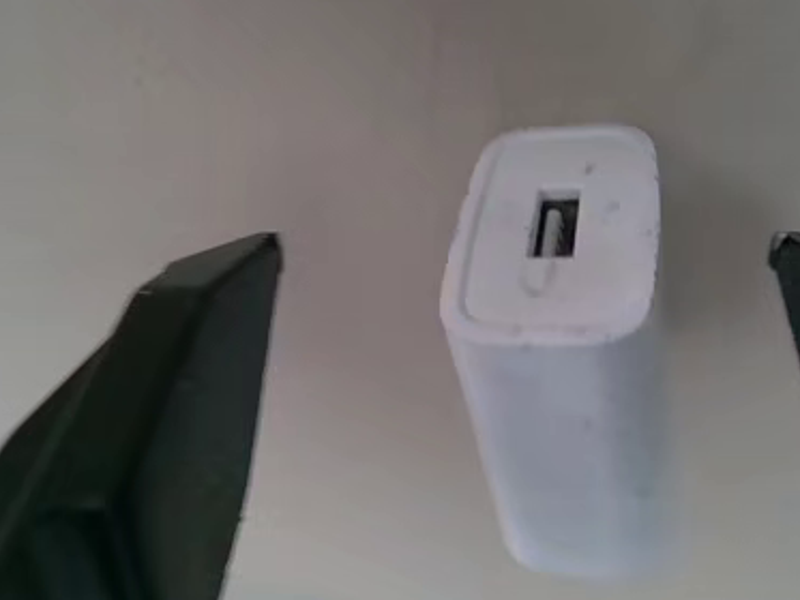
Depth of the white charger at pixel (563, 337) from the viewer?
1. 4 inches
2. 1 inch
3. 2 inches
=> 1
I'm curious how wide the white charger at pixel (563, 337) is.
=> 1 inch
